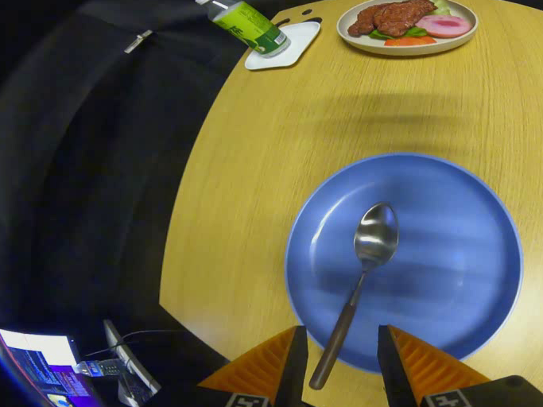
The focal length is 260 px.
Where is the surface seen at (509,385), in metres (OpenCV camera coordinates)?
(0.073, 0.069, 0.036)

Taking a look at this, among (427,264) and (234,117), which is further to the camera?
(234,117)

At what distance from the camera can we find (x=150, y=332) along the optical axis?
692 millimetres

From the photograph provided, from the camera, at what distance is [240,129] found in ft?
1.28

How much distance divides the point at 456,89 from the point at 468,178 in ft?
0.45

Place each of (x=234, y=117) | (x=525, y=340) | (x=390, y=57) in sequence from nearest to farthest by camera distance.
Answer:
(x=525, y=340)
(x=390, y=57)
(x=234, y=117)

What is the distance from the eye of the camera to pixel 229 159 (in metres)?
0.39

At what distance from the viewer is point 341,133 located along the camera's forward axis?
10.89 inches

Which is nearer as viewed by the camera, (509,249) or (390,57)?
(509,249)

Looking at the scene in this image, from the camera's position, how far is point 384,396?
0.17 metres

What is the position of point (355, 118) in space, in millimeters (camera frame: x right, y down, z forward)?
(89, -113, 270)

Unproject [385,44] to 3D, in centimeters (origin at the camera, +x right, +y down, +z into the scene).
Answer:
(12.7, -25.0, 26.2)

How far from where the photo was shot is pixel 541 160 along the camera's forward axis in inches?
5.32

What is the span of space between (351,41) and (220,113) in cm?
25.9

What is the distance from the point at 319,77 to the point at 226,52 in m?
0.59

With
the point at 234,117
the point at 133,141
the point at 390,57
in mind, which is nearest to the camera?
the point at 390,57

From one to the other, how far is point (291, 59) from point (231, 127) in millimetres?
158

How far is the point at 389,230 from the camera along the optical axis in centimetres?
20.5

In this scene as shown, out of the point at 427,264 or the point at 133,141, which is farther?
the point at 133,141

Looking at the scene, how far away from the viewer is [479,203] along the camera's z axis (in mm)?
156

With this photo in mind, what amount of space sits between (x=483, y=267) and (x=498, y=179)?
0.09m

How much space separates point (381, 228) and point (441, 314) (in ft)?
0.33

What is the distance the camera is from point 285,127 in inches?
13.09
